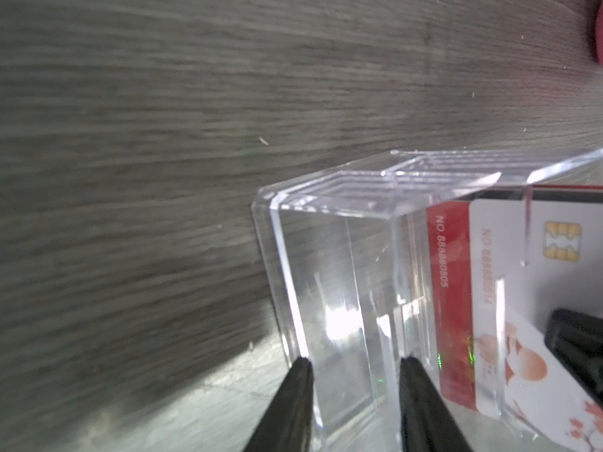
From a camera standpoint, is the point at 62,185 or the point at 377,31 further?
the point at 377,31

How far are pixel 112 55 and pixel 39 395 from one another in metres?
0.079

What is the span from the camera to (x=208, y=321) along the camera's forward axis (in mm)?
103

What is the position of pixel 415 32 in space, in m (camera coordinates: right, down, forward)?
(0.045, -0.072, 0.113)

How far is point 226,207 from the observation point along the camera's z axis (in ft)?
0.319

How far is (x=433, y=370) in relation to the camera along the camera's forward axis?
0.133 m

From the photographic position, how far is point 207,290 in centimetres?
10.1

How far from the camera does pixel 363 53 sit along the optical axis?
0.343ft

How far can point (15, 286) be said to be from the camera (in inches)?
3.22

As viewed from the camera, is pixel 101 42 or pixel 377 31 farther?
pixel 377 31

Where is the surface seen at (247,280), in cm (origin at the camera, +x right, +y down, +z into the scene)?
(-1.7, 1.6, 10.5)

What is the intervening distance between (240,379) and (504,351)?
94mm

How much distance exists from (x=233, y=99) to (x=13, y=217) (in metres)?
0.055

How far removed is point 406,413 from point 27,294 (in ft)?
0.310

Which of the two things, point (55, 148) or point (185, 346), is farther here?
point (185, 346)

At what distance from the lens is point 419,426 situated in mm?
69

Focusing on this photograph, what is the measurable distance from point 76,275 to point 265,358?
0.198 feet

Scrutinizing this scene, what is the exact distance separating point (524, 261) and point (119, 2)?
0.129 metres

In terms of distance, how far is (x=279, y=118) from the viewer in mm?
98

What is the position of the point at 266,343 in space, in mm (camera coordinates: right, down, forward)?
(-11, 38, 113)

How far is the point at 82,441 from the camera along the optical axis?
0.312 ft
